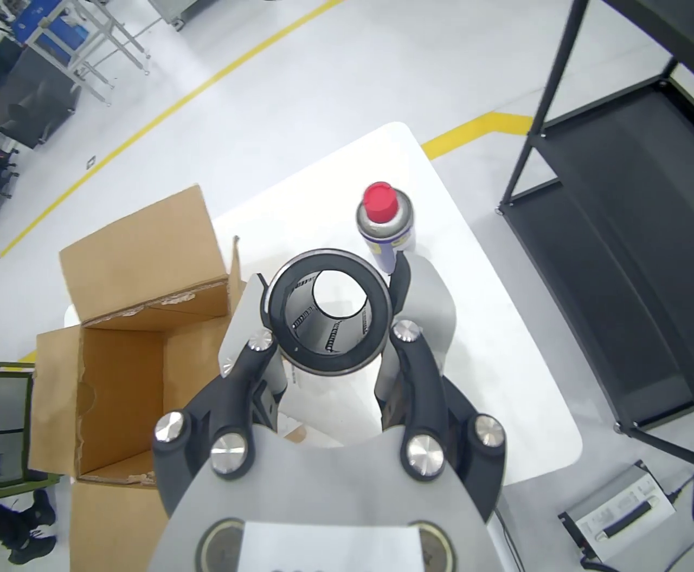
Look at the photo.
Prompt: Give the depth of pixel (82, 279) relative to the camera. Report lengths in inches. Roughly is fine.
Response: About 15 inches

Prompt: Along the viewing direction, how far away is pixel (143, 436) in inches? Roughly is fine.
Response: About 17 inches

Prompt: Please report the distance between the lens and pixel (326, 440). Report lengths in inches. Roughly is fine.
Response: About 15 inches

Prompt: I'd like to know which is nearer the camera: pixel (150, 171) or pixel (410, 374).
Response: Pixel (410, 374)

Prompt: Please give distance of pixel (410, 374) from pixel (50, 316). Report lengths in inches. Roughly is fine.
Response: About 109 inches

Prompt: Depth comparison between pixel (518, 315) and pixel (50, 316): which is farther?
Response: Pixel (50, 316)

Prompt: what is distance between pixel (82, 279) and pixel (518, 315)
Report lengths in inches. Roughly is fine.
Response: About 25 inches

